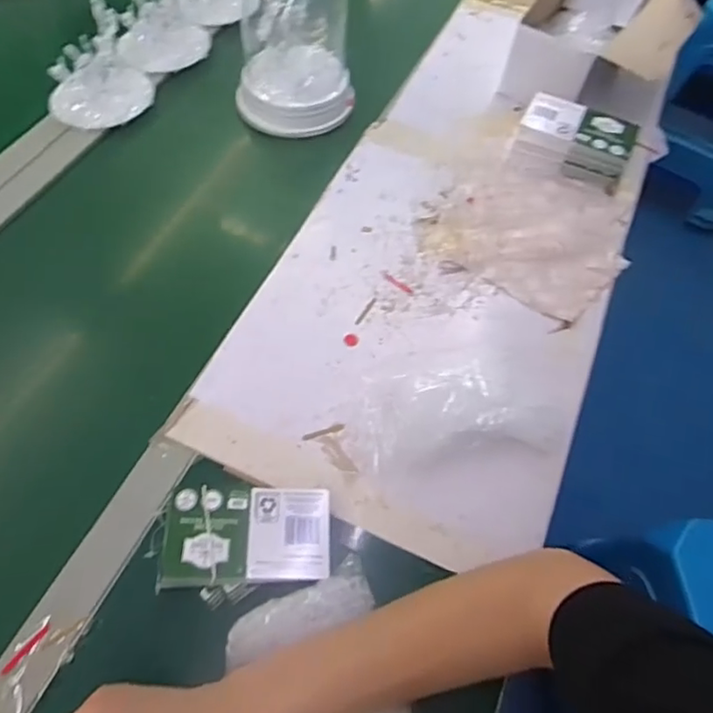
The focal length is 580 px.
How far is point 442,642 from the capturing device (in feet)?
1.330

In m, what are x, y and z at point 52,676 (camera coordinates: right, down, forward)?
(-0.218, 0.229, 0.419)

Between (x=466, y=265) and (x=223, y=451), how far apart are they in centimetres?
32.9

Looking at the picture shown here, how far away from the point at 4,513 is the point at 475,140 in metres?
0.888

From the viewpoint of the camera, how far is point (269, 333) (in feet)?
1.900

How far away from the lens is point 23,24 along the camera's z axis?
2.941 feet

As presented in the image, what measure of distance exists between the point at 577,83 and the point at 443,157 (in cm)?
19.6

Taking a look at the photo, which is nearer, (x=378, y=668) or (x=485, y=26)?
(x=378, y=668)

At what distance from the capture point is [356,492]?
0.502 metres

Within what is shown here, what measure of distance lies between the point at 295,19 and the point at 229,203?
0.299m

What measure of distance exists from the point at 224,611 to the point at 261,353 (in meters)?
0.232

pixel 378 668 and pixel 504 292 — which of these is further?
pixel 504 292

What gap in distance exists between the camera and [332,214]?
0.677 m

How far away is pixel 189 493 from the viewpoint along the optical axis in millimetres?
470

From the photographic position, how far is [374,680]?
395 mm

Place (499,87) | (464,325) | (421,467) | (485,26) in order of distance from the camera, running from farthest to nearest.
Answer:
1. (485,26)
2. (499,87)
3. (464,325)
4. (421,467)

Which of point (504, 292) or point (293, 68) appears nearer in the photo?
point (504, 292)

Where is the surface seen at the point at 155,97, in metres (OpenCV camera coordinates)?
(-0.267, -0.344, 0.756)

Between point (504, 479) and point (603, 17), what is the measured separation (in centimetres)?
71.2

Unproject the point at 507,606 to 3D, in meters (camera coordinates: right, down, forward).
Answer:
(0.102, 0.168, 0.404)

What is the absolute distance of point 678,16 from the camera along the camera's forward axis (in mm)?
773

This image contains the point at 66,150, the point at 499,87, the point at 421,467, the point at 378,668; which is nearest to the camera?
the point at 378,668

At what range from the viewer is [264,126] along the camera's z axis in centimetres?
76.9
